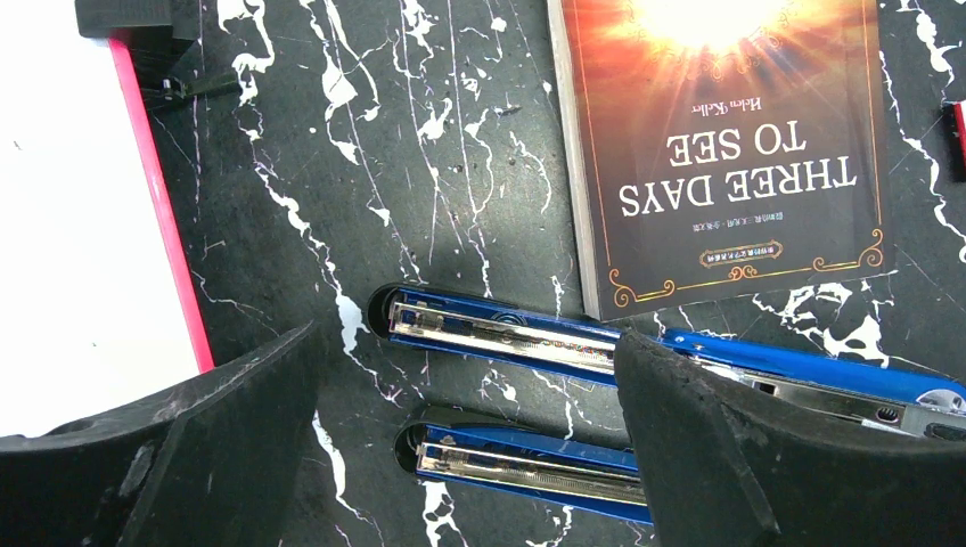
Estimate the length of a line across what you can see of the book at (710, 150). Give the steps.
True size ≈ 14.4 cm
Opposite edges: (567, 161), (883, 137)
Size in pixels = √((883 − 567)² + (161 − 137)²) = 317 px
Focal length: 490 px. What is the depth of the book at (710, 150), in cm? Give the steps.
Depth = focal length × true size / size in pixels = 490 × 14.4 / 317 = 22.3 cm
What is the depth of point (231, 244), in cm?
23.4
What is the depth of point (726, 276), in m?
0.222
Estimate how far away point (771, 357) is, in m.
0.223
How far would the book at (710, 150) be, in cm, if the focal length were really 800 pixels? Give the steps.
Depth = focal length × true size / size in pixels = 800 × 14.4 / 317 = 36.3 cm
